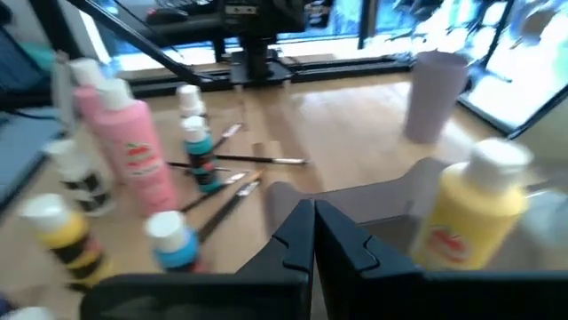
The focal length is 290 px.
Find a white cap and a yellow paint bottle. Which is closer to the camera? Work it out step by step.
White cap: pixel (166, 229), depth ≈ 21.5 cm
Yellow paint bottle: pixel (59, 225), depth ≈ 24.2 cm
Depths: 21.5 < 24.2
Closer: white cap
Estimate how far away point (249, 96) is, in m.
0.613
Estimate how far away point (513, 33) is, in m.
3.410
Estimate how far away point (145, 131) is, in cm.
29.2
